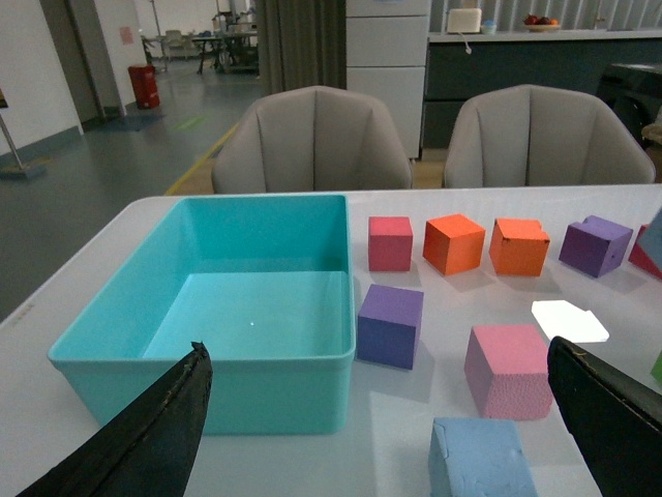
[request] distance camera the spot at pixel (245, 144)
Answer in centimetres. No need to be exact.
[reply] 102 centimetres
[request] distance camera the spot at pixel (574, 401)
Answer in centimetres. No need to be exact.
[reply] 9 centimetres
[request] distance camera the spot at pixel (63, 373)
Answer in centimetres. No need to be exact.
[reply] 32 centimetres
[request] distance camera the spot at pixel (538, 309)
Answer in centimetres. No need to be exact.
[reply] 51 centimetres
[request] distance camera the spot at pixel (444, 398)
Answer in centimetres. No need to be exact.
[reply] 40 centimetres
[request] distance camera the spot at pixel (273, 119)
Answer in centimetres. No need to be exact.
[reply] 105 centimetres
